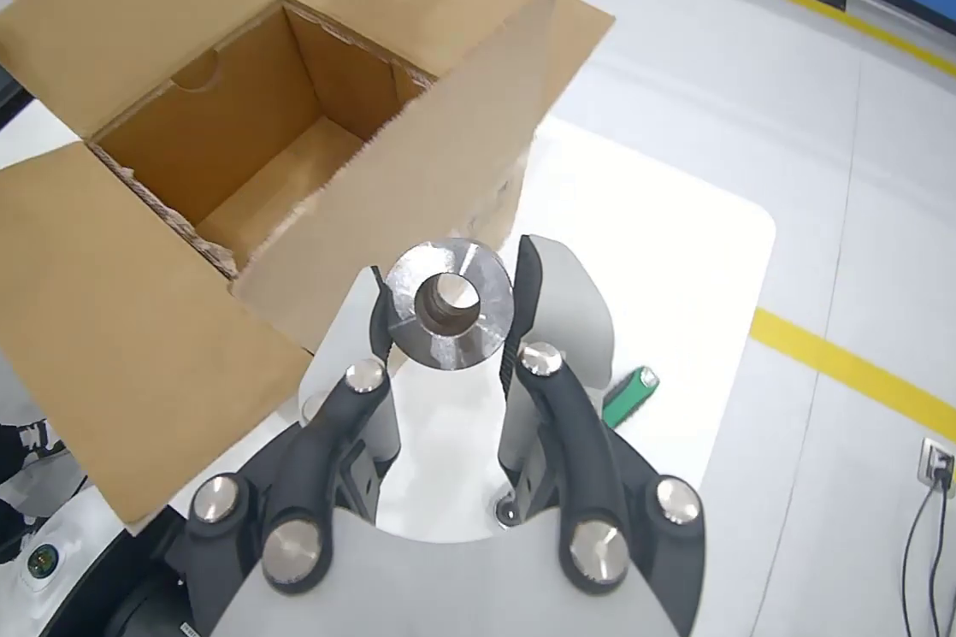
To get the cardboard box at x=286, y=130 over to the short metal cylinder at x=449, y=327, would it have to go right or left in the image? right
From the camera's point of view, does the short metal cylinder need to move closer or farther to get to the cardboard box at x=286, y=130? farther
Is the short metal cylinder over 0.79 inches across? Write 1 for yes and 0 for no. 1
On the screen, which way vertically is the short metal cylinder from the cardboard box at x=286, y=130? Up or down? down
